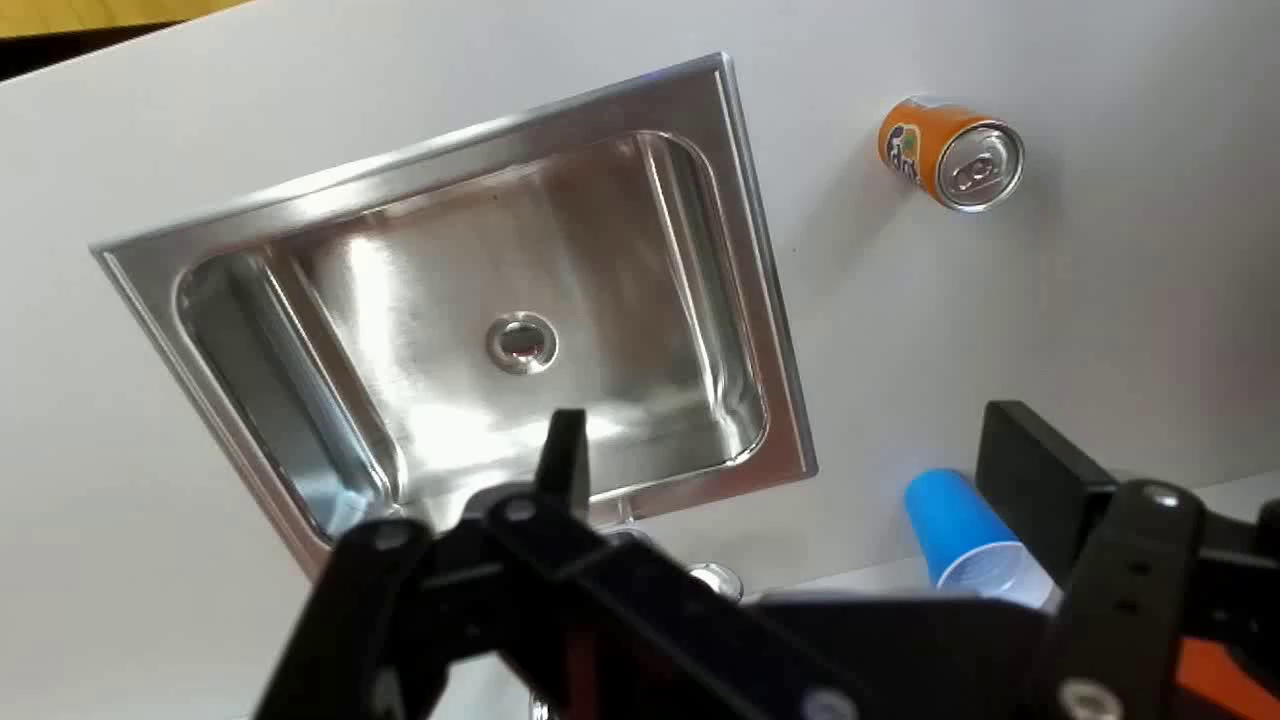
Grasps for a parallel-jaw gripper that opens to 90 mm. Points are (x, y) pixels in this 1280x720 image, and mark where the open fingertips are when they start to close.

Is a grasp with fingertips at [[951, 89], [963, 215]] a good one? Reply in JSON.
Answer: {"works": true}

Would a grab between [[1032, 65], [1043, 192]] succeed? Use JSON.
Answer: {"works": false, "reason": "misses"}

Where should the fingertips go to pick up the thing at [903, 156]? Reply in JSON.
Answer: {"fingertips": [[921, 210], [993, 98]]}

